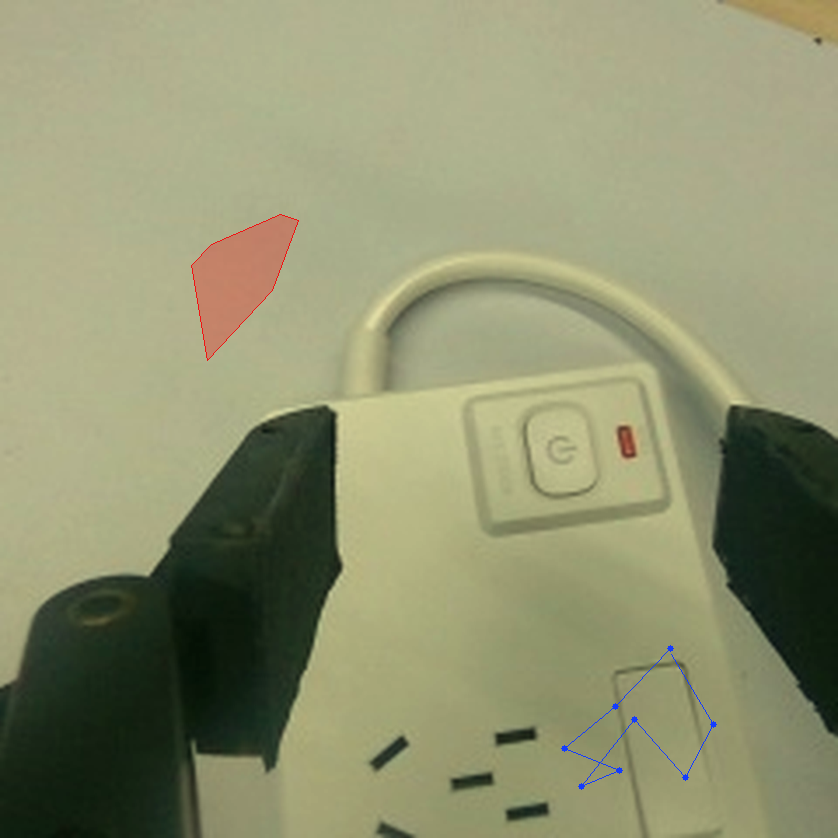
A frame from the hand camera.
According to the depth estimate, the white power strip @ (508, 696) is 5.4 in from the camera.
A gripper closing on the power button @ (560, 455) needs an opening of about 0.5 in.
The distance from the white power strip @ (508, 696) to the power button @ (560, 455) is 1.8 in.
